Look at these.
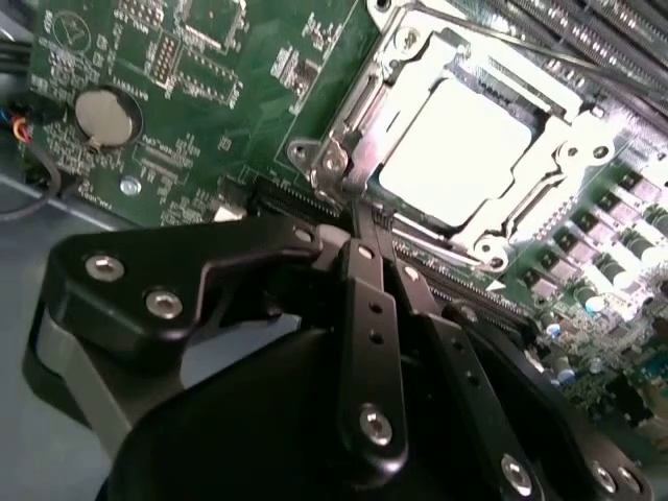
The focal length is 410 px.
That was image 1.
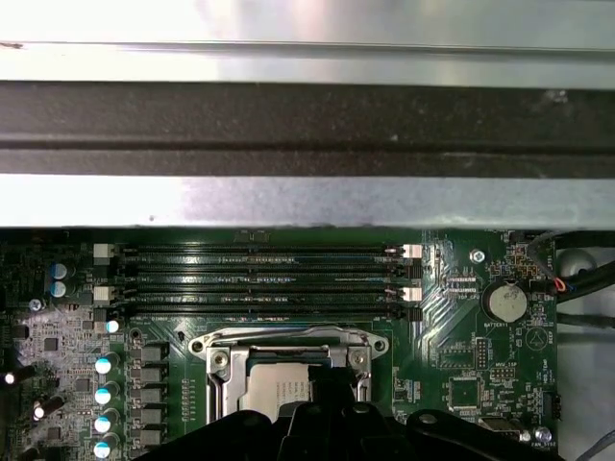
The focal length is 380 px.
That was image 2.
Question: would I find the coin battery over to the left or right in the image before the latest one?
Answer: left

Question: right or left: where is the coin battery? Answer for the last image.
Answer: right

